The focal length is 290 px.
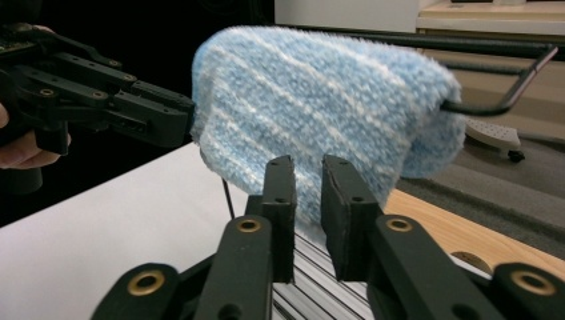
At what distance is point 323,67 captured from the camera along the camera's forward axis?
0.142 metres

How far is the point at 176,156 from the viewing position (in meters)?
0.618

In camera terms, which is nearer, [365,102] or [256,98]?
[365,102]

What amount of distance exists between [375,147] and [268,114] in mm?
60

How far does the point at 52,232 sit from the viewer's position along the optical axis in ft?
1.488

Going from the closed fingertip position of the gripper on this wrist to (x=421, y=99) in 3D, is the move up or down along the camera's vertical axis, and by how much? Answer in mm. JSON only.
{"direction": "up", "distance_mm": 31}

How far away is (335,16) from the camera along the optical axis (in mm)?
1410

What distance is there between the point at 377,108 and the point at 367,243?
7.0 centimetres

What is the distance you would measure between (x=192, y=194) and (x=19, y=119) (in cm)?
35.8

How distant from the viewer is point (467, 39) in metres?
0.844

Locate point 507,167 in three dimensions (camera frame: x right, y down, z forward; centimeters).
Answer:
(112.8, 3.8, 144.0)

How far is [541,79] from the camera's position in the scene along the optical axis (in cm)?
102.6

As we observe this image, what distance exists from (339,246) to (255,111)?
0.331ft

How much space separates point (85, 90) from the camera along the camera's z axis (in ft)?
0.529

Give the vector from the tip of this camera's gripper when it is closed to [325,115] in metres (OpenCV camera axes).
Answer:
(0.013, -0.028, 0.031)

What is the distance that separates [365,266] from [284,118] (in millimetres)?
94

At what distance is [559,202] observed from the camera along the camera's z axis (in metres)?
1.215

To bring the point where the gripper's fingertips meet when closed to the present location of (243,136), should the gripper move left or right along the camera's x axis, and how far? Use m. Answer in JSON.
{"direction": "left", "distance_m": 0.031}

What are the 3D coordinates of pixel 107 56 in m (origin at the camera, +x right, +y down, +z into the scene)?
(-0.716, -0.422, 1.179)

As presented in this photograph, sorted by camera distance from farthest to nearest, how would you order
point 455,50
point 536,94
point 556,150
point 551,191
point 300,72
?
point 556,150 > point 551,191 > point 536,94 > point 455,50 > point 300,72

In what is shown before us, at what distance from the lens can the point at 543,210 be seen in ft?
3.890

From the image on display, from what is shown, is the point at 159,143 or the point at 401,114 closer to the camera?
the point at 401,114

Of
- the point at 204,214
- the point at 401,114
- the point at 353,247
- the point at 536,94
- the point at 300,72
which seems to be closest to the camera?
the point at 353,247

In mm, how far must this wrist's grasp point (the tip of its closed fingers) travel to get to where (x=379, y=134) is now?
42

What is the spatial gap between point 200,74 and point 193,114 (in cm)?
2.6

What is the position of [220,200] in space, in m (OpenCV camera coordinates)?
(-0.103, 0.069, 0.486)

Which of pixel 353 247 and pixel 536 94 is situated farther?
pixel 536 94
